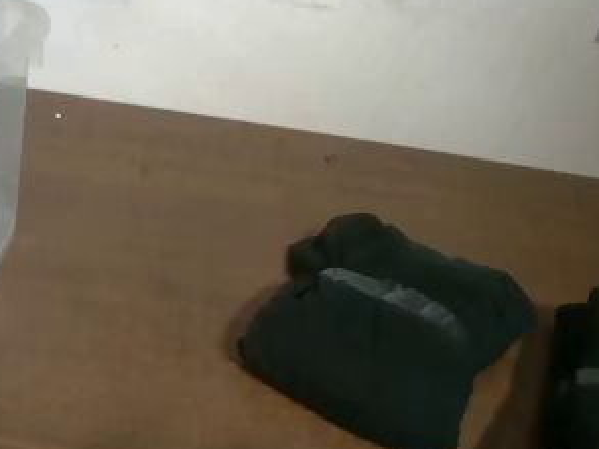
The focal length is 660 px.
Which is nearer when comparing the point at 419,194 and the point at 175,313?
the point at 175,313

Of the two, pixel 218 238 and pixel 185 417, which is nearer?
pixel 185 417

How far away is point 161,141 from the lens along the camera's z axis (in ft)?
1.811

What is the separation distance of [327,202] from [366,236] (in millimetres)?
107

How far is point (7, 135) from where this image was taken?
1.082 feet

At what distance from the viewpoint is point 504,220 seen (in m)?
0.570

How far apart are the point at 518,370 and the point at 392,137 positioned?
307 mm

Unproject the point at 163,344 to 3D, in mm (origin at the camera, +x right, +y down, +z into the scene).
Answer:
(-73, 64, 347)

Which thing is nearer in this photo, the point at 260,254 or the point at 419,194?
the point at 260,254

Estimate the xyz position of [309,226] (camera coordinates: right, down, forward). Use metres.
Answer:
(0.006, 0.002, 0.489)

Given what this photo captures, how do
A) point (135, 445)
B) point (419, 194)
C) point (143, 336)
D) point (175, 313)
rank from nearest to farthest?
point (135, 445)
point (143, 336)
point (175, 313)
point (419, 194)

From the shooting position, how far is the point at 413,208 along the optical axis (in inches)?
21.72

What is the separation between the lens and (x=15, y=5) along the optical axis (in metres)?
0.345

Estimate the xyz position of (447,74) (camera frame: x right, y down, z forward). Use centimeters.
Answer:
(13.3, -13.7, 62.3)

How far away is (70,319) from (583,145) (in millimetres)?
534

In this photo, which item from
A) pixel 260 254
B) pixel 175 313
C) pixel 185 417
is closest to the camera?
pixel 185 417

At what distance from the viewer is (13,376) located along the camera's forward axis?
0.303 metres

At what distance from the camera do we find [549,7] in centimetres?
60.0

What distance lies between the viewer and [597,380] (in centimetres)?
34.2

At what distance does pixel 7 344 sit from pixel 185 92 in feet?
1.127

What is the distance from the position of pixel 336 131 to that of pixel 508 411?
0.345 metres

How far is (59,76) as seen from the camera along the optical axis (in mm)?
586

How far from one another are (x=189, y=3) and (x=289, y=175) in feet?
0.571
